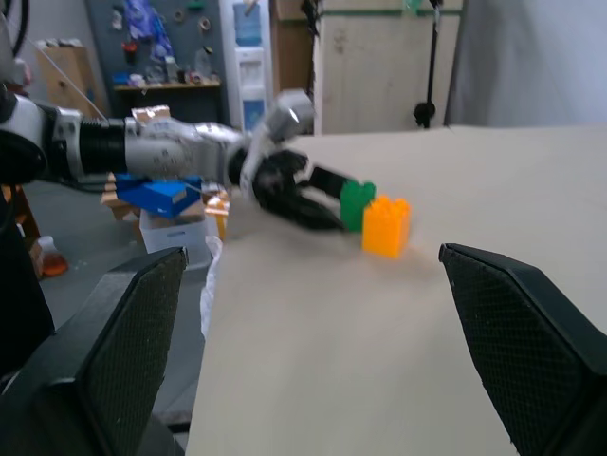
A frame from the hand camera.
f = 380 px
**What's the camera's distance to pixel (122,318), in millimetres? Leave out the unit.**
66

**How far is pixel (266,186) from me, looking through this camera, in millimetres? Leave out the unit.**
372

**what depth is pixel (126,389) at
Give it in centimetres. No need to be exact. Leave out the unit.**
7

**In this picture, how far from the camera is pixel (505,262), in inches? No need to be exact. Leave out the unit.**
3

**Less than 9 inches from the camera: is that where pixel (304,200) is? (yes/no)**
no

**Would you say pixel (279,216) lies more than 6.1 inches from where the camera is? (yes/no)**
yes

